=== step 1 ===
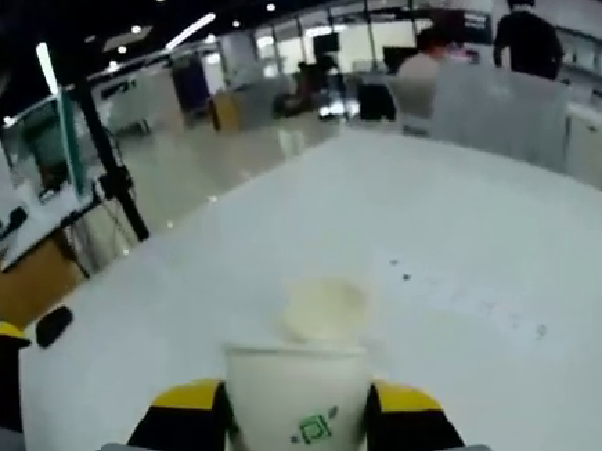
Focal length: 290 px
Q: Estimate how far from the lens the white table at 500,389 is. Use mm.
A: 208 mm
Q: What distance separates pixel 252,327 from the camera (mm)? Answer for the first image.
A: 343 mm
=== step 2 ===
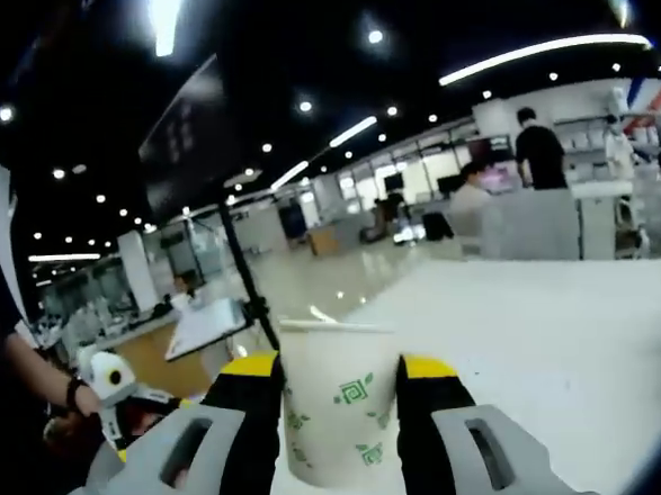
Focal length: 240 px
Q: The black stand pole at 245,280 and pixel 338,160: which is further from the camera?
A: Pixel 338,160
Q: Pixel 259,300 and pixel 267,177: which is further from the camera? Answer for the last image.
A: Pixel 267,177
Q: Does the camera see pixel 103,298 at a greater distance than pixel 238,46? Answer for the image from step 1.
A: No
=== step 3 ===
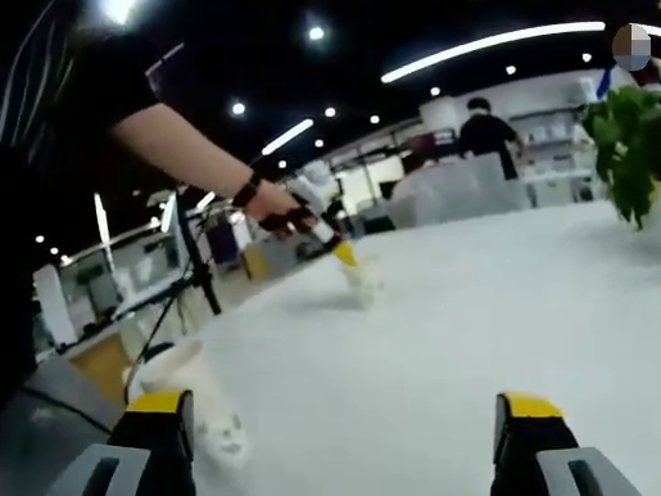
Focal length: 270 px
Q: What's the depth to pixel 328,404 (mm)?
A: 242 mm
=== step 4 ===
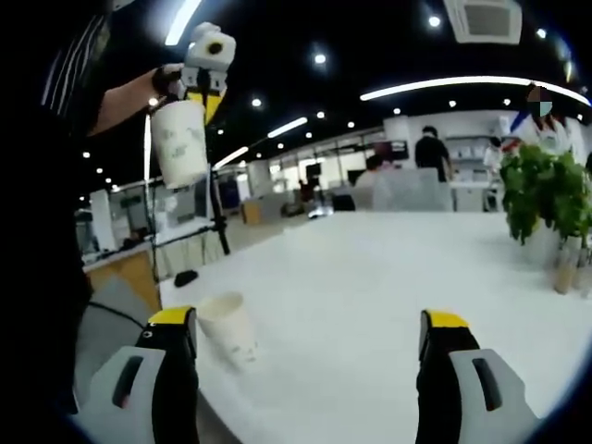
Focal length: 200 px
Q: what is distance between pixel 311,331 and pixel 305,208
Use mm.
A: 5602 mm
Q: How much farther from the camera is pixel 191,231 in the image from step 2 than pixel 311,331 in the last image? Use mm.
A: 5240 mm
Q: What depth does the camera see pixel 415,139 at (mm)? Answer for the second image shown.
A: 4996 mm
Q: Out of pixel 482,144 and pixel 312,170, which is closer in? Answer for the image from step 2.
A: Pixel 482,144
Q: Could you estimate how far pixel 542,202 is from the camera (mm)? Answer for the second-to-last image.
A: 2042 mm
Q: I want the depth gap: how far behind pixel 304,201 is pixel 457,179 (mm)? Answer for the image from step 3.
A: 592 mm
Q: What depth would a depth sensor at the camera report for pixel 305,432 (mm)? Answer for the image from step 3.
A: 207 mm
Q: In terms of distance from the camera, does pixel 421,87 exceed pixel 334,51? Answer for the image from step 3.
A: Yes
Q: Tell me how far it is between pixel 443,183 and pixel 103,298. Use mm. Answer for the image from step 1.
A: 729 mm
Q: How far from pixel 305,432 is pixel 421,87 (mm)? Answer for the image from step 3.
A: 5353 mm
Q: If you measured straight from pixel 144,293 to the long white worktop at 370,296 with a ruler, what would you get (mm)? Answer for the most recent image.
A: 2044 mm
